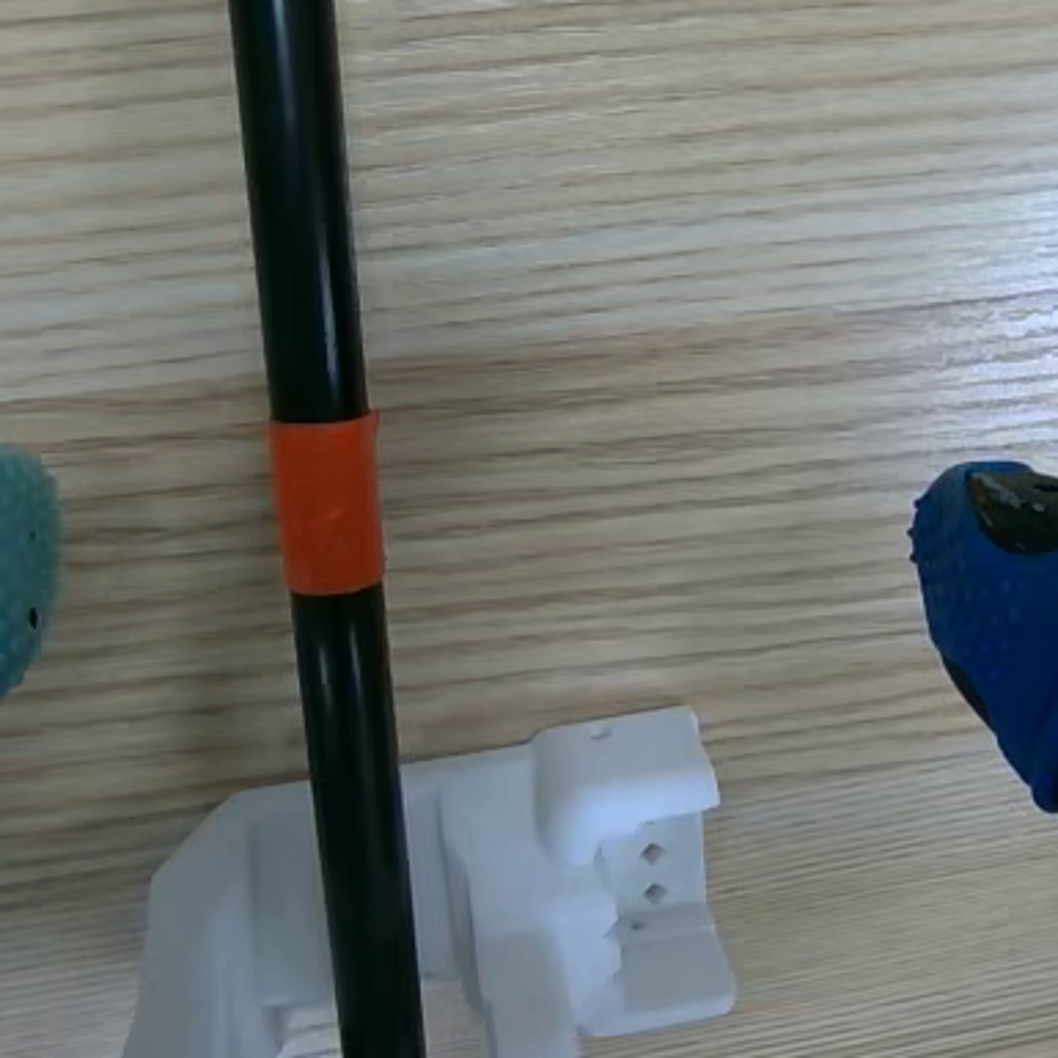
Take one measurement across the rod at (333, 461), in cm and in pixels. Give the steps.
Physical size ≈ 1.2 cm
Endpoints: (272, 468), (371, 458)
Size in pixels = √((371 − 272)² + (468 − 458)²) = 100 px
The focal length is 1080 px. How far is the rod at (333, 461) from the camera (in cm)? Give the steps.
Distance = focal length × physical size ÷ size in pixels = 1080 × 1.2 ÷ 100 = 13.0 cm
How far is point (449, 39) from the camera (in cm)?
14.1
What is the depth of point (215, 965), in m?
0.151
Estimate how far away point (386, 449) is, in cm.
15.8
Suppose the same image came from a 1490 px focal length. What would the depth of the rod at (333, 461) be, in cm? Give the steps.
Distance = focal length × physical size ÷ size in pixels = 1490 × 1.2 ÷ 100 = 17.9 cm
